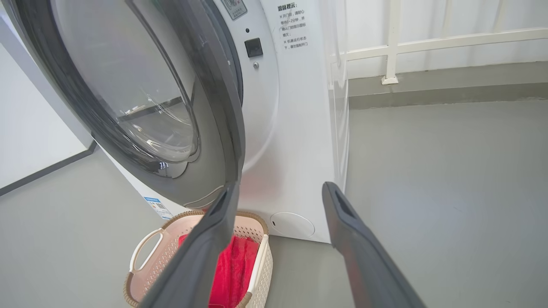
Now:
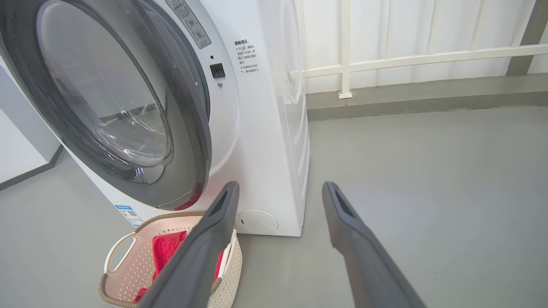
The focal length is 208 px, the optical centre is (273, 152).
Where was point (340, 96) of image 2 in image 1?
[383, 81]
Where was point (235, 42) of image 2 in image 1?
[279, 8]
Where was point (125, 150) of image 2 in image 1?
[149, 142]
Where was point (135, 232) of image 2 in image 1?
[162, 229]
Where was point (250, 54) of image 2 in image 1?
[298, 22]
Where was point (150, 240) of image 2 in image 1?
[177, 237]
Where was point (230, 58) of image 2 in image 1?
[271, 30]
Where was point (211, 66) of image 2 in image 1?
[246, 43]
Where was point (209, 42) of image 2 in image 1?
[244, 10]
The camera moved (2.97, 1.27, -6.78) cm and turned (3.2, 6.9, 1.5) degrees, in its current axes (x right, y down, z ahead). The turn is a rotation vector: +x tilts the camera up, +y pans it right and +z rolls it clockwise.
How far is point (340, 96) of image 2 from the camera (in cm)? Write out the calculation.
Same point in image 1: (383, 81)
Lens distortion: small
Without the rotation = (383, 81) rotated by (-3.2, -6.9, -1.5) degrees = (350, 95)
Shift in x = 350 - 340 = 10 px
Pixels from centre = 350 - 273 = 77 px
Depth = (focal length × move right - pixels from centre × move ahead) / shift = (208 × 2.97 - 77 × (-6.78)) / 10 = (617.76 - (-522.06)) / 10 = 1139.82 / 10 = 114.0 cm
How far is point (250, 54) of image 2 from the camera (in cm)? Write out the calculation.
Same point in image 1: (298, 22)
Lens distortion: small
Without the rotation = (298, 22) rotated by (-3.2, -6.9, -1.5) degrees = (269, 38)
Shift in x = 269 - 250 = 19 px
Pixels from centre = 269 - 273 = -4 px
Depth = (focal length × move right - pixels from centre × move ahead) / shift = (208 × 2.97 - (-4) × (-6.78)) / 19 = (617.76 - 27.12) / 19 = 590.64 / 19 = 31.1 cm
